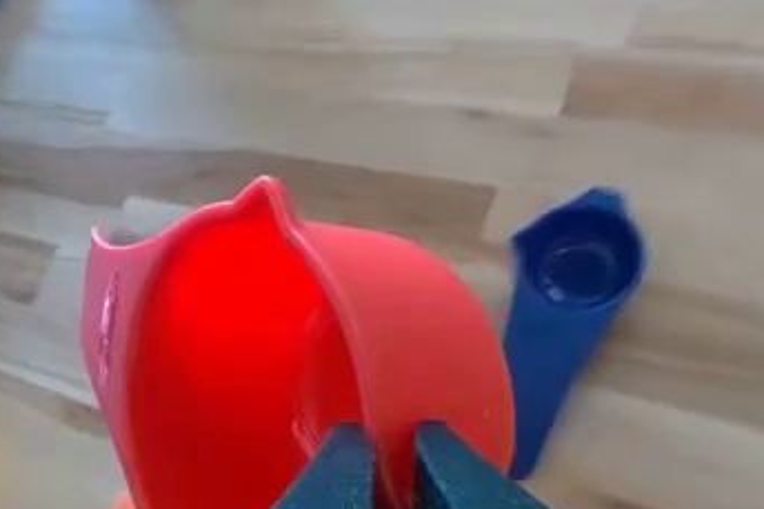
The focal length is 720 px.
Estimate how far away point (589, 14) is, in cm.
38.1
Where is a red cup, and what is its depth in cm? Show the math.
Position in the image: (283, 327)
Opposite edges: (121, 461), (498, 341)
Size in the image = √((498 − 121)² + (461 − 341)²) = 396 px
Actual size ≈ 8.3 cm
Distance from the camera = focal length × actual size ÷ size in the image = 720 × 8.3 ÷ 396 = 15.1 cm
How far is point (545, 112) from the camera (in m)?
0.372
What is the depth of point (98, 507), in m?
0.400
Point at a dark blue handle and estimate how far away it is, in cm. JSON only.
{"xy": [578, 247], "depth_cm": 33.0}
